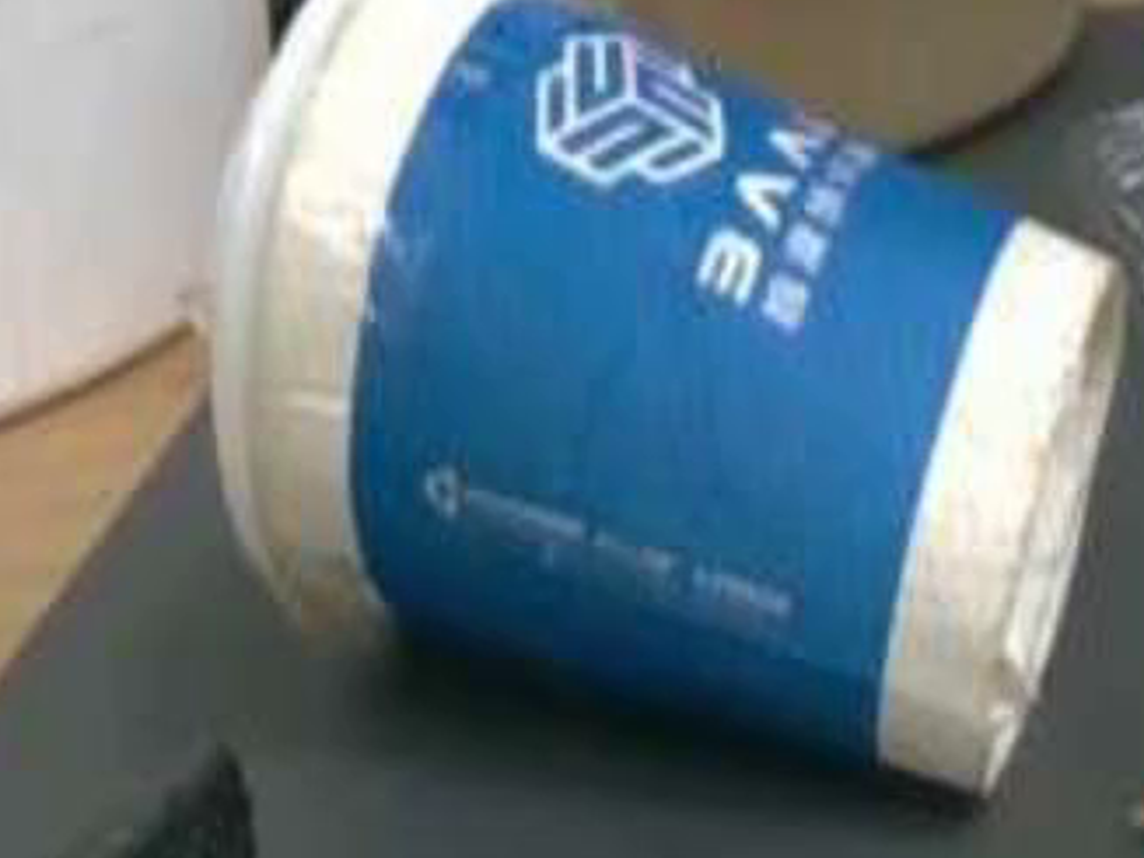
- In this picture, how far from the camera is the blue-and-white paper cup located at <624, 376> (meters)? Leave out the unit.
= 0.232
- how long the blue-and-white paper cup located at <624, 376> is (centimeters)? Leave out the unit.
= 13.1
